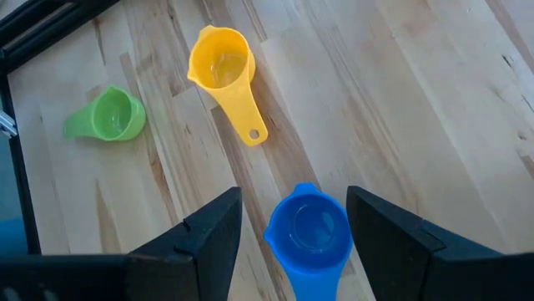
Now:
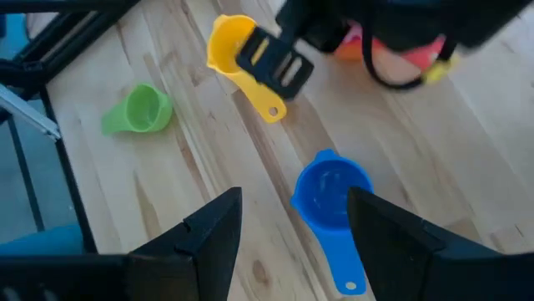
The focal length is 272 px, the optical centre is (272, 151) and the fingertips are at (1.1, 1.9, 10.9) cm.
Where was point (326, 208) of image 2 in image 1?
[301, 243]
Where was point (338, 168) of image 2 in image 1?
[317, 203]
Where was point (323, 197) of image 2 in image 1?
[299, 233]
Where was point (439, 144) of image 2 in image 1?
[423, 186]
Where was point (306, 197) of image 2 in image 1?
[281, 231]
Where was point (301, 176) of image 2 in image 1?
[278, 207]
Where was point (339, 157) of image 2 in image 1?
[319, 192]
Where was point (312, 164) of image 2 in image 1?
[291, 196]
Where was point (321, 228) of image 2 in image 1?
[294, 268]
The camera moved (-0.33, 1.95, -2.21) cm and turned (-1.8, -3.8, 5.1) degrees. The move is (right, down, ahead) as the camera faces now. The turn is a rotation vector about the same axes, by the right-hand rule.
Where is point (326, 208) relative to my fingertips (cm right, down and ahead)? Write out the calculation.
Same point in image 1: (301, 243)
Lens distortion: small
With the camera's turn undone = (301, 243) rotated by (1.8, 3.8, -5.1) degrees = (327, 231)
Disparity in y = 231 − 208 = 23 px
Pixels from centre = 231 − 151 = 80 px
Depth = (focal length × move down − pixels from centre × move ahead) ÷ disparity = (272 × 1.95 − 80 × (-2.21)) ÷ 23 = (530.4 − (-176.8)) ÷ 23 = 707.2 ÷ 23 = 30.7 cm
Right of the camera = (x − centre x) × depth ÷ focal length = (326 − 272) × 30.7 ÷ 272 = 6.1 cm
Down from the camera = (y − centre y) × depth ÷ focal length = (208 − 151) × 30.7 ÷ 272 = 6.4 cm
Offset = (right, down, depth) − fingertips = (6.1, 6.4, 30.7) − (1.1, 1.9, 10.9) = (5.0, 4.5, 19.8) cm
Is that point where the fingertips would close? no
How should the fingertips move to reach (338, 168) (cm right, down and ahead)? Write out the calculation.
Same point in image 1: (317, 203)
Lens distortion: small
With the camera's turn undone = (317, 203) rotated by (1.8, 3.8, -5.1) degrees = (340, 190)
Disparity in y = 190 − 168 = 22 px
Pixels from centre = 190 − 151 = 39 px
Depth = (focal length × move down − pixels from centre × move ahead) ÷ disparity = (272 × 1.95 − 39 × (-2.21)) ÷ 22 = (530.4 − (-86.19)) ÷ 22 = 616.59 ÷ 22 = 28.0 cm
Right of the camera = (x − centre x) × depth ÷ focal length = (338 − 272) × 28.0 ÷ 272 = 6.8 cm
Down from the camera = (y − centre y) × depth ÷ focal length = (168 − 151) × 28.0 ÷ 272 = 1.8 cm
Offset = (right, down, depth) − fingertips = (6.8, 1.8, 28.0) − (1.1, 1.9, 10.9) = (5.7, -0.1, 17.1) cm
Is that point where the fingertips would close? no
